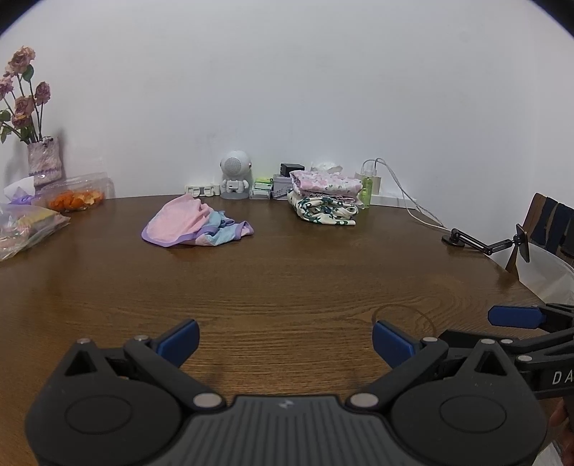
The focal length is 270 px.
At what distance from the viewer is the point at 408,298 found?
0.32 m

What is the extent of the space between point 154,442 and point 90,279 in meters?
0.37

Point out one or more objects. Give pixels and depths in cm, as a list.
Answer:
- brown wooden tabletop (287, 279): 34.8 cm
- black jointed stand (476, 243): 50.8 cm

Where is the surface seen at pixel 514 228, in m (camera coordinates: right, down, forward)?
(1.060, -0.140, 0.901)

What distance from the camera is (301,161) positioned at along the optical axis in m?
0.74

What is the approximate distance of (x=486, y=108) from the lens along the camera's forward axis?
664mm

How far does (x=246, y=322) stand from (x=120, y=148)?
74.3 centimetres

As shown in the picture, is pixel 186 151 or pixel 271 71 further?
pixel 186 151

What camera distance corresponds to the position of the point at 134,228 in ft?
1.58

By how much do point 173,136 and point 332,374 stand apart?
748mm

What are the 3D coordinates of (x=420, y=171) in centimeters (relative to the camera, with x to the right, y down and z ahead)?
(44.0, -28.9, 77.3)

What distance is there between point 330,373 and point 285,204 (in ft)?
1.73

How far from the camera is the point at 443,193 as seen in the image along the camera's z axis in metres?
0.81

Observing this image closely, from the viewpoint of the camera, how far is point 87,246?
1.296ft

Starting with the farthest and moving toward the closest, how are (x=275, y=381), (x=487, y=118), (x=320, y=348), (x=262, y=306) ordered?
(x=487, y=118)
(x=262, y=306)
(x=320, y=348)
(x=275, y=381)

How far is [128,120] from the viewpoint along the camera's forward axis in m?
0.63

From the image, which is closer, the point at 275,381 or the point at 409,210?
the point at 275,381

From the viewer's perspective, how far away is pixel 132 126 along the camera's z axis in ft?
2.09
